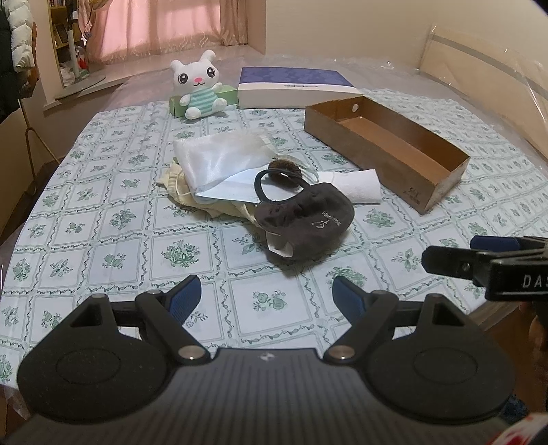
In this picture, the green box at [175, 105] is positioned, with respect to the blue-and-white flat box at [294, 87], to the left.
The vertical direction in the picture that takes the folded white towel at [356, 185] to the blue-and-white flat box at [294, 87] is up.
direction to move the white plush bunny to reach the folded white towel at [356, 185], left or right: right
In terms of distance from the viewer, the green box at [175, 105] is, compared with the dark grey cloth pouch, farther.
